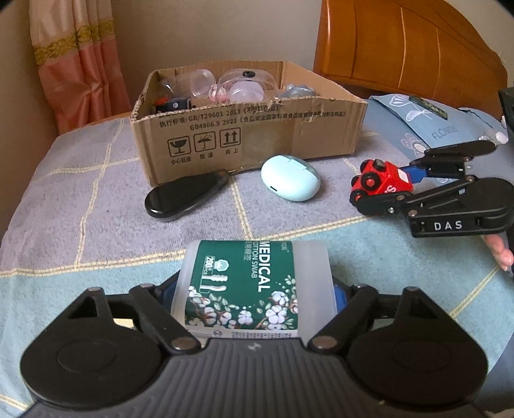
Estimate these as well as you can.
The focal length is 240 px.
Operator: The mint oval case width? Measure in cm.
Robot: 5.9 cm
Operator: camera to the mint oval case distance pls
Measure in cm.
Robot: 21.7 cm
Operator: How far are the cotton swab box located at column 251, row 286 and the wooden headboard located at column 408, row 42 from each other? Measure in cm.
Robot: 110.8 cm
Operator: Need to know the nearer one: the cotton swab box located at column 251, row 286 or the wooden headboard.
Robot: the cotton swab box
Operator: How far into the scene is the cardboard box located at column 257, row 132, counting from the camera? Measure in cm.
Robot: 22.2 cm
